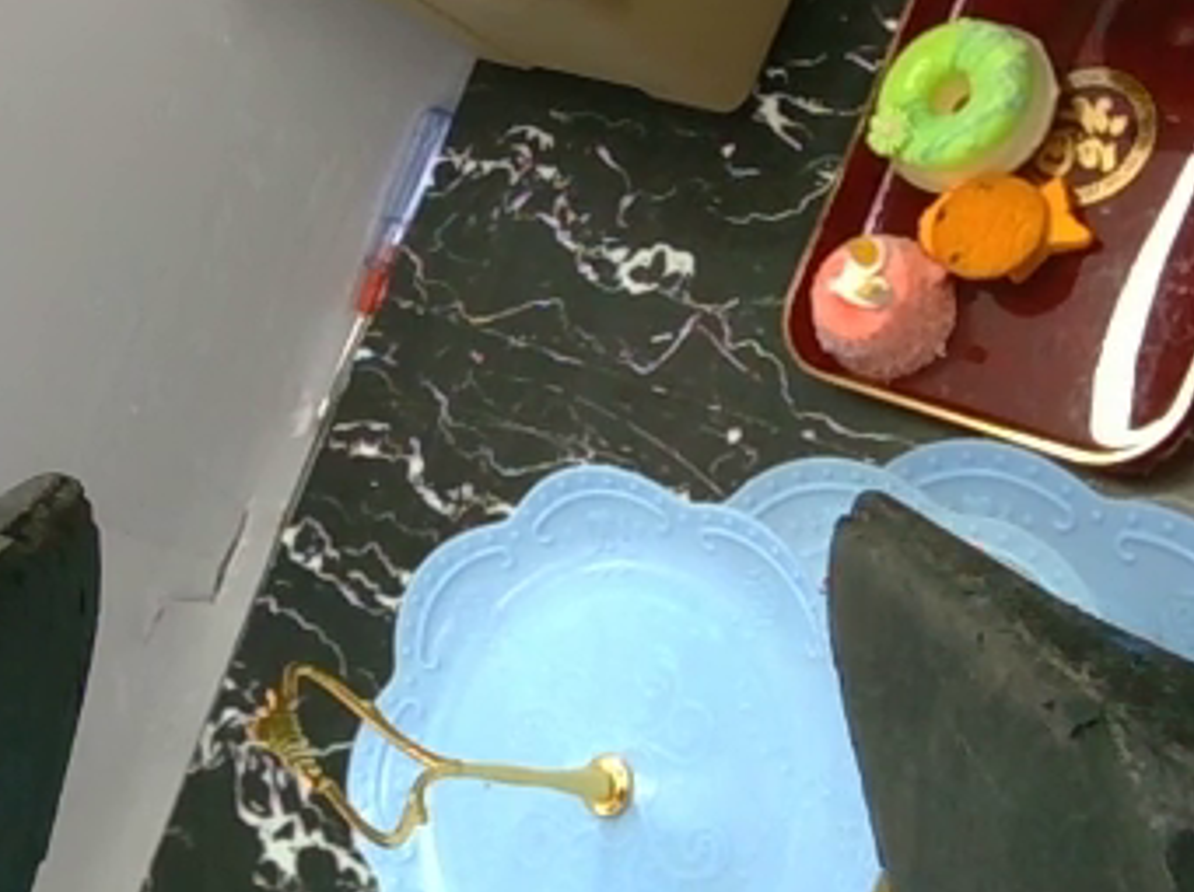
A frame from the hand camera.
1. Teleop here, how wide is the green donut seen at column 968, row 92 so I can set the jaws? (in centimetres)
6.6 centimetres or so.
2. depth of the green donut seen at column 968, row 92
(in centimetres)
Estimated at 59.1 centimetres.
